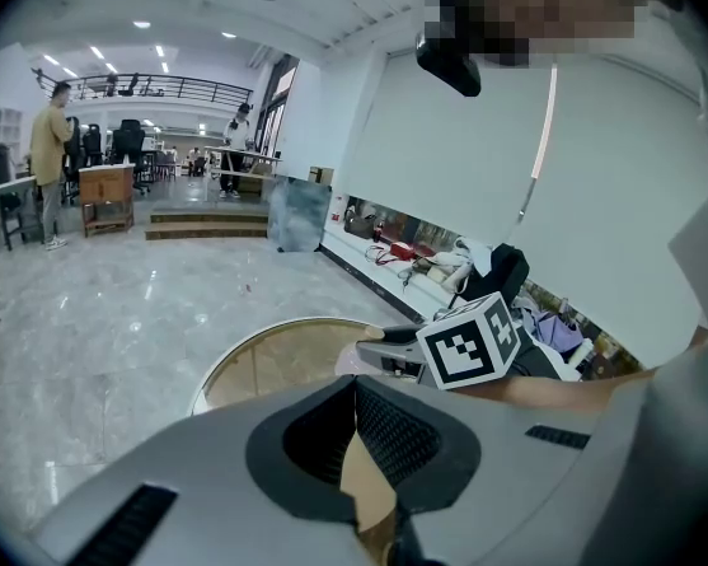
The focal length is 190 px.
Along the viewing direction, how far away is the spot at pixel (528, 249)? approx. 102.8 cm
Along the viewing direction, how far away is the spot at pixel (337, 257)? approx. 209.7 cm
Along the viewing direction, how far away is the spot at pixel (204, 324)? approx. 86.2 cm
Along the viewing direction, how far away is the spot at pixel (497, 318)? approx. 15.1 cm
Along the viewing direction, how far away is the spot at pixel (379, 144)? approx. 170.2 cm
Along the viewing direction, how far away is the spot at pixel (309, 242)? approx. 216.3 cm
